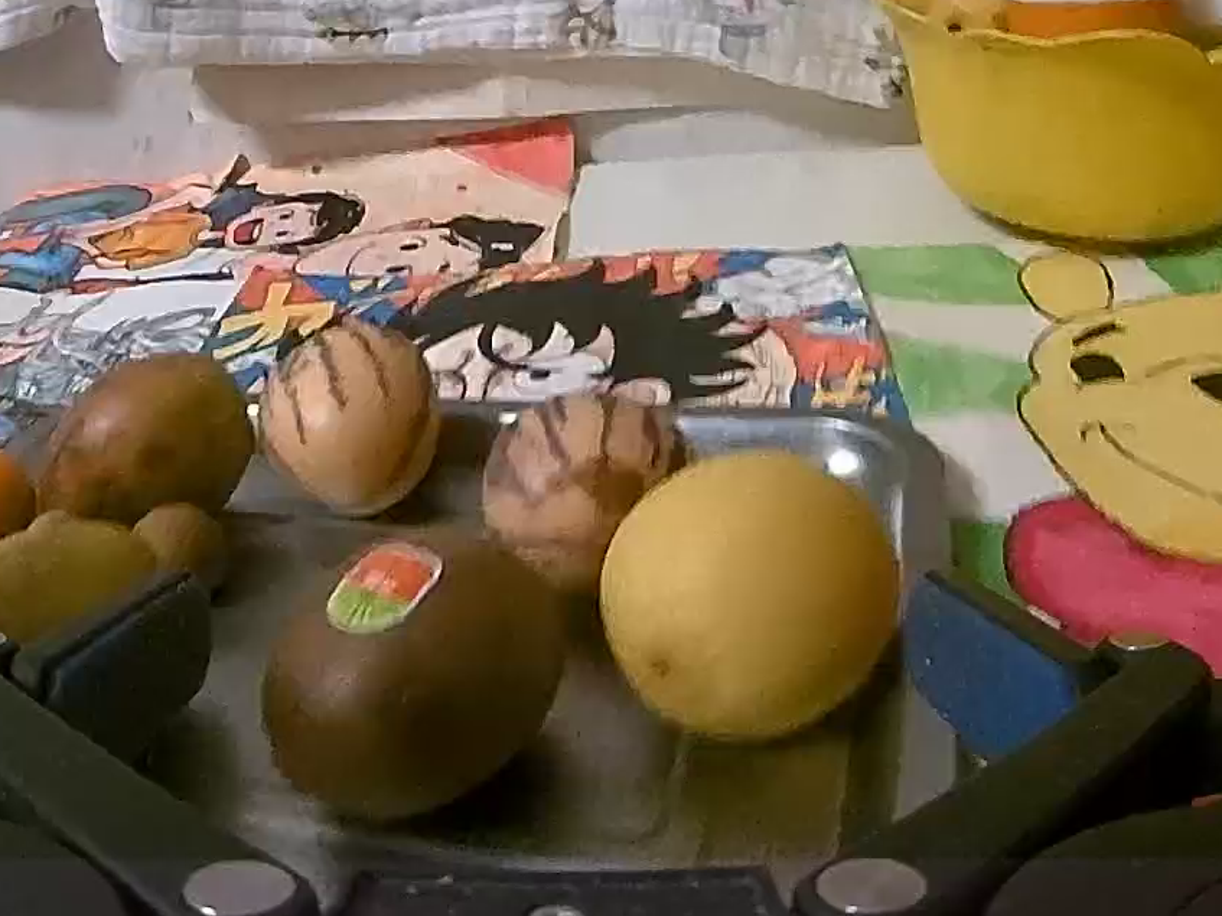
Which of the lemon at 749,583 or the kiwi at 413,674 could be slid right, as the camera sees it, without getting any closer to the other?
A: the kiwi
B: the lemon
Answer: B: the lemon
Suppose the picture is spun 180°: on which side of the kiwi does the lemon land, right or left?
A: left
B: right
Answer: A: left
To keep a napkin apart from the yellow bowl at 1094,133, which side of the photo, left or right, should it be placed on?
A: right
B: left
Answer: B: left
